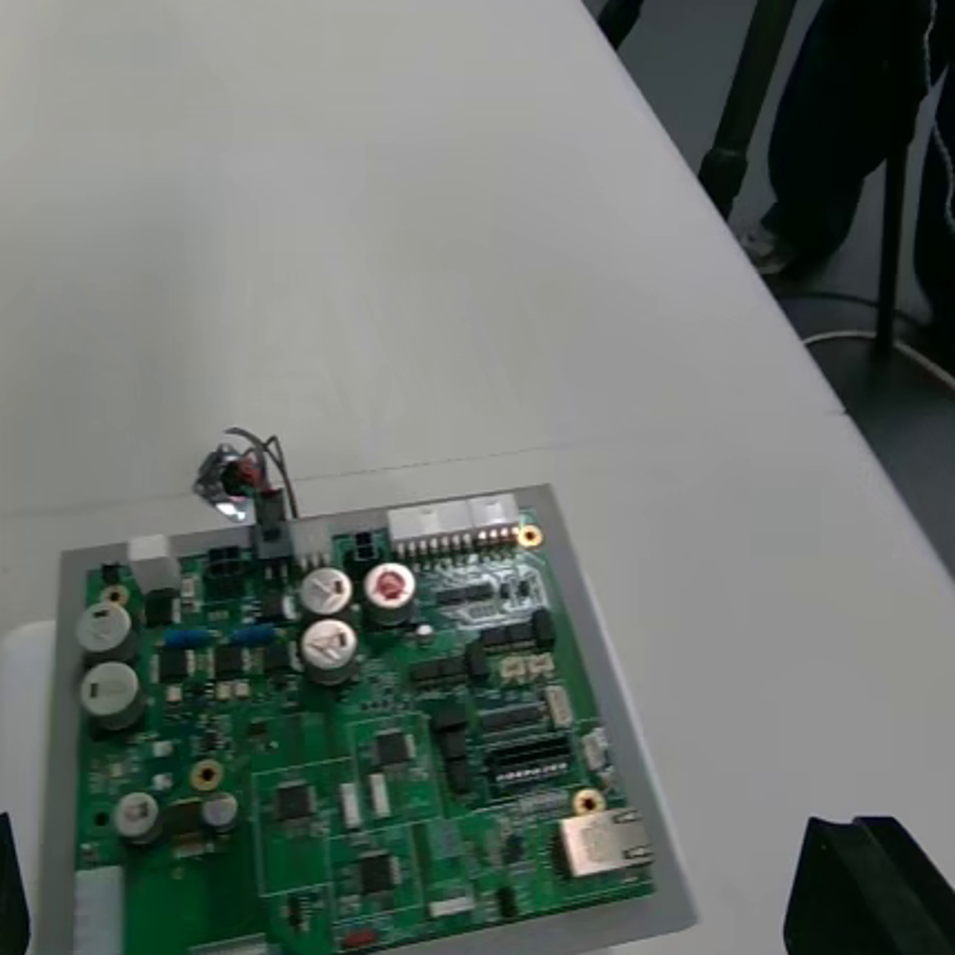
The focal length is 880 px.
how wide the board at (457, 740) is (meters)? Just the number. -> 0.171
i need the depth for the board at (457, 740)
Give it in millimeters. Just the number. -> 286
